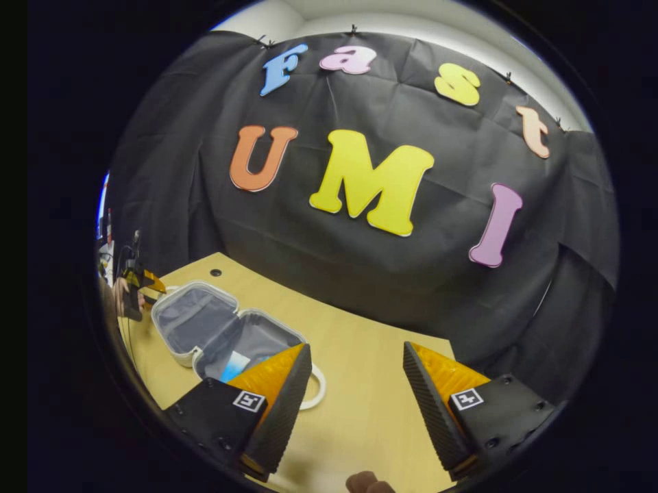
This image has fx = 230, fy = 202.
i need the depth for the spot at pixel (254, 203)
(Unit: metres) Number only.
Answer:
0.807
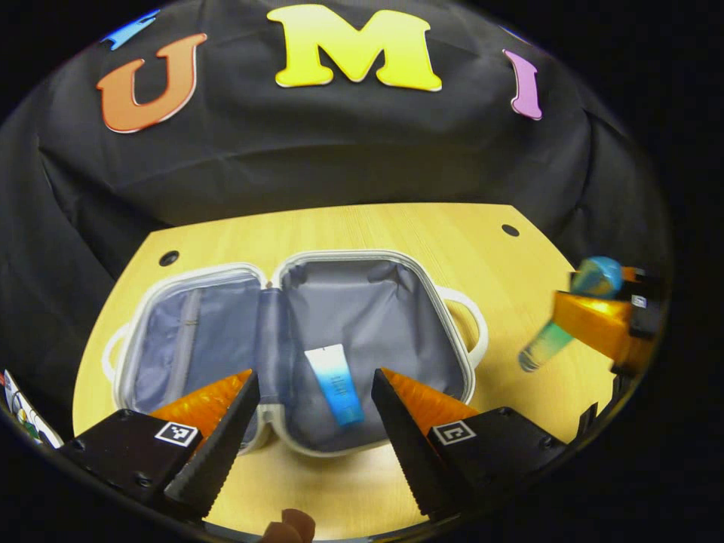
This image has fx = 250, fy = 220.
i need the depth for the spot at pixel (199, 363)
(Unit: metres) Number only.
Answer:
0.222
